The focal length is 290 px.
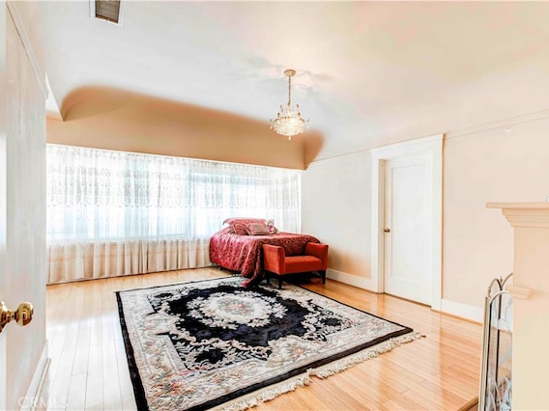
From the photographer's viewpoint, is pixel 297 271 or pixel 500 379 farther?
pixel 297 271

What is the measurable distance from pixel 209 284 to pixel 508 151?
13.2 feet

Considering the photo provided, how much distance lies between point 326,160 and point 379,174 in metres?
1.23

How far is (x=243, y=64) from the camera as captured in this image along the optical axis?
292 centimetres

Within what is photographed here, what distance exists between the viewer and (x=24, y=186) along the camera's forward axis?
4.89 feet

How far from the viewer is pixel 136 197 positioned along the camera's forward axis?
4.96m

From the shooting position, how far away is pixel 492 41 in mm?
2336

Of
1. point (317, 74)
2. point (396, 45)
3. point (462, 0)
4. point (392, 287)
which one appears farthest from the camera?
point (392, 287)

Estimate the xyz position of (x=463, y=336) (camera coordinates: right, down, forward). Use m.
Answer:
(1.80, 1.25, 2.77)

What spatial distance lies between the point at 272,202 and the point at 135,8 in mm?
4505

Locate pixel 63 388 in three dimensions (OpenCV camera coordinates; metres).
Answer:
(-1.35, 1.17, 1.86)

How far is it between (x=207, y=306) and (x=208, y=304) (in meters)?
0.07

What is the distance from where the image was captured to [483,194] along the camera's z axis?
10.3 feet

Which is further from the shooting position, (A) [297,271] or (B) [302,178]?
(B) [302,178]

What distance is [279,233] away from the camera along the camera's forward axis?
5.47 metres

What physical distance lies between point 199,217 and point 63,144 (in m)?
2.41

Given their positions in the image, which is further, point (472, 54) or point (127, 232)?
point (127, 232)

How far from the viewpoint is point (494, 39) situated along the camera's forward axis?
2299 millimetres

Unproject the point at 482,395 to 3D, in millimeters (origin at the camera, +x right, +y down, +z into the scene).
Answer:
(947, 863, 1325)

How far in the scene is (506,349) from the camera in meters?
1.20

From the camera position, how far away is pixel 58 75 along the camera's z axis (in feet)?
10.3

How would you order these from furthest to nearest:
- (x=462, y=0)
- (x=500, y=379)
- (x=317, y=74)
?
(x=317, y=74), (x=462, y=0), (x=500, y=379)

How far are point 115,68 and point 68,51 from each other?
0.45m
